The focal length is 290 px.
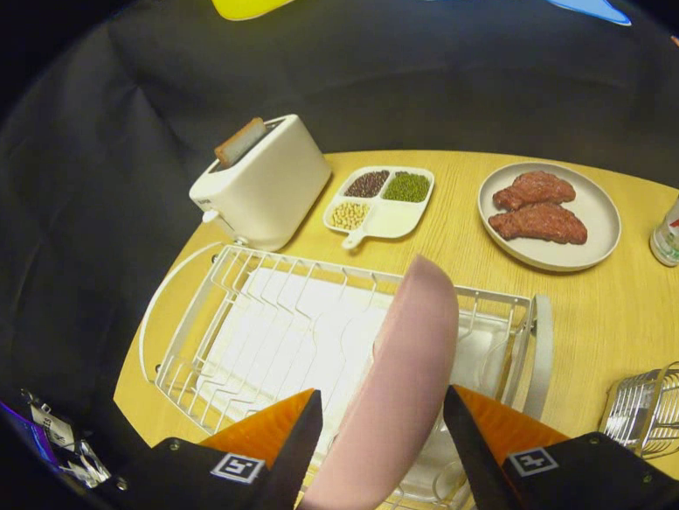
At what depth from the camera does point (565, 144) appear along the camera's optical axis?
35.4 cm

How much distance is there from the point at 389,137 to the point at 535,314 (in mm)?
497

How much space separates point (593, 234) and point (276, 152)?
0.470 m

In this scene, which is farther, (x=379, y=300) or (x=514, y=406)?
(x=379, y=300)

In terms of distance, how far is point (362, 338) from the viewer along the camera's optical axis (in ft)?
1.010

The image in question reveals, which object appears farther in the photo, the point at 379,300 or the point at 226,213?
the point at 226,213

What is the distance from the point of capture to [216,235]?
60.8 centimetres

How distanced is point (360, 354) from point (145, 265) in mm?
875

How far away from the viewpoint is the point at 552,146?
374 millimetres

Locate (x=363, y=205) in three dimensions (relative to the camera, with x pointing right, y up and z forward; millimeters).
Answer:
(36, 91, 450)

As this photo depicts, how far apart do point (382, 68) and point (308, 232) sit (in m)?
0.366

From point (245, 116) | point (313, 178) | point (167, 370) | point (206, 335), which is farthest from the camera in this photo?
point (245, 116)

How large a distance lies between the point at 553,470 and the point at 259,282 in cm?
42.9

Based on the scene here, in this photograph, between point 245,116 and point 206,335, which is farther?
point 245,116

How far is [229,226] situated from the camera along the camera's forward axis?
42.6 cm

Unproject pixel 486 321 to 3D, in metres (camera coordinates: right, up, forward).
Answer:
(0.149, -0.077, 0.257)

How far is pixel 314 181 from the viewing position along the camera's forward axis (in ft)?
1.654

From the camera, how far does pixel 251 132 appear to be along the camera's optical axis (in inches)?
16.59

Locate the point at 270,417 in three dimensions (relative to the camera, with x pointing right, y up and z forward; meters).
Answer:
(-0.033, -0.078, 0.102)

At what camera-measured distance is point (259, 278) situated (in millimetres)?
432

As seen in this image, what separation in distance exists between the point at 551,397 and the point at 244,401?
352 mm

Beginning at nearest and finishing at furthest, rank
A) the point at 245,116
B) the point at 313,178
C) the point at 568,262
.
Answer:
1. the point at 568,262
2. the point at 313,178
3. the point at 245,116

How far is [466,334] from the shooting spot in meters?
0.259
